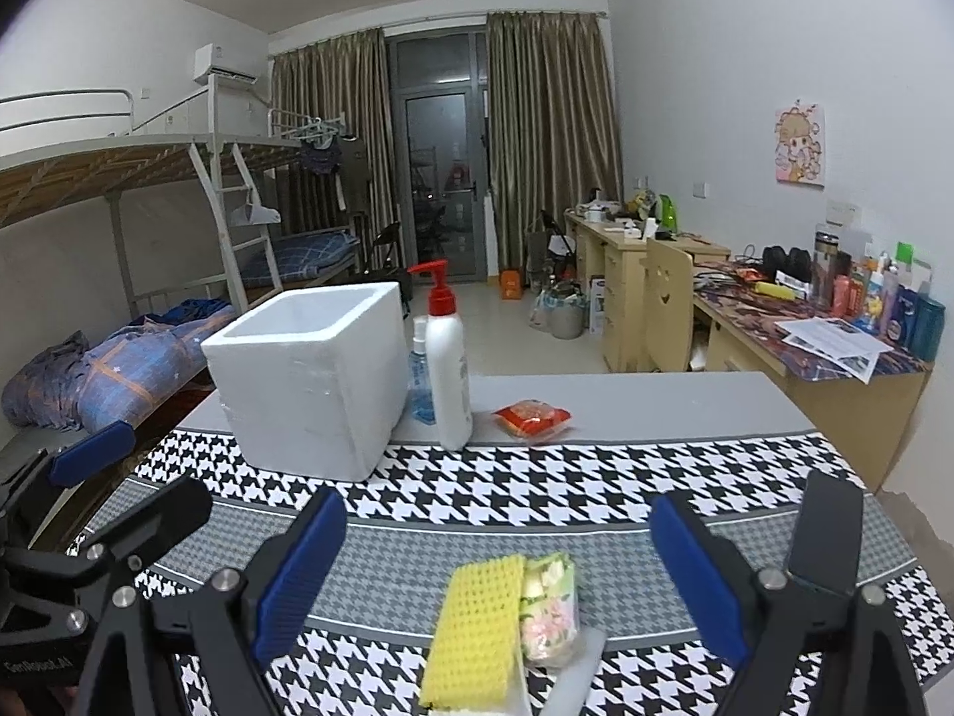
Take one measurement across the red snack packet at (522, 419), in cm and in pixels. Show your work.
Physical size ≈ 8.9 cm
Edges: (494, 419), (570, 419)
Size in the image = 570 − 494 = 76 px
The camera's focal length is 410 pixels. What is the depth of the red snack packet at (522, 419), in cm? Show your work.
Depth = focal length × physical size / size in the image = 410 × 8.9 / 76 = 48.0 cm
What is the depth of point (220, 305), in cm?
169.8
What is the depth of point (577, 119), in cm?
315.6
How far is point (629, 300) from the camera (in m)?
1.790
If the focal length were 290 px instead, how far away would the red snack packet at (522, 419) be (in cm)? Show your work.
Depth = focal length × physical size / size in the image = 290 × 8.9 / 76 = 34.0 cm
